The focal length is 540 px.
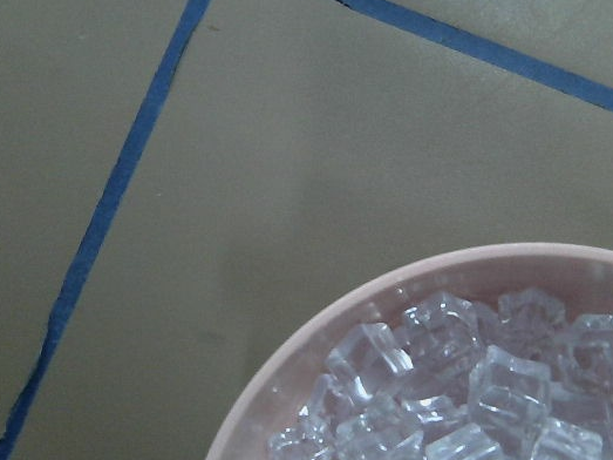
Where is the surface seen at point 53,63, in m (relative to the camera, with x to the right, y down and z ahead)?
(-0.121, -0.080, 0.268)

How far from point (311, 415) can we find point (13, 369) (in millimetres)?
150

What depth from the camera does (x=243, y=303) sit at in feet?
0.83

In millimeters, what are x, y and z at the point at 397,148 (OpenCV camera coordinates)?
(43, -38, 252)

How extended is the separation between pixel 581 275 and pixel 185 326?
6.71 inches

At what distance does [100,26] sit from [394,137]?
0.15 m

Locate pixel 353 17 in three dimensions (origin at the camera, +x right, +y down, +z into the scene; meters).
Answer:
(0.022, -0.101, 0.258)

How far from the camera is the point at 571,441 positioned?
0.610ft

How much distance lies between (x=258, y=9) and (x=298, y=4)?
1.9 cm

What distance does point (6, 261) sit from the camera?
0.26 m

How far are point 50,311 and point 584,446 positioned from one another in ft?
0.77

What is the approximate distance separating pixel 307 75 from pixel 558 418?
0.18 m

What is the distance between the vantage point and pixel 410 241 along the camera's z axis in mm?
249

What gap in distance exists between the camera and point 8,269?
0.861 feet

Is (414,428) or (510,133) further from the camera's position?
(510,133)

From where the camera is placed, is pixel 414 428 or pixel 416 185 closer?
pixel 414 428

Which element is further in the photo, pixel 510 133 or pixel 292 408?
pixel 510 133

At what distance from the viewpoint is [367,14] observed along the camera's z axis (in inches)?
10.14

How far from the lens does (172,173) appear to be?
0.26m

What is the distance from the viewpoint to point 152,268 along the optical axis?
25.7 centimetres

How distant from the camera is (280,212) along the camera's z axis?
10.01 inches
